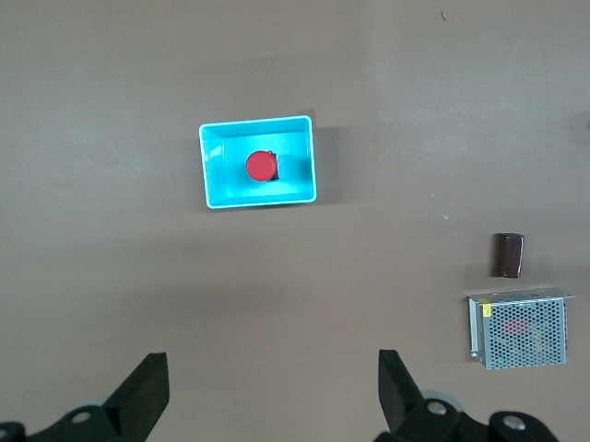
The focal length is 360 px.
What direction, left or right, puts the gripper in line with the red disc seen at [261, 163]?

That's left.

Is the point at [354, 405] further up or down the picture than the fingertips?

The point at [354, 405] is further down in the picture.

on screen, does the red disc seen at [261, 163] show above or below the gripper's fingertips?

In the camera image, the red disc seen at [261, 163] is above the gripper's fingertips.

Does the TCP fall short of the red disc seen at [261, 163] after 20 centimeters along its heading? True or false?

True.

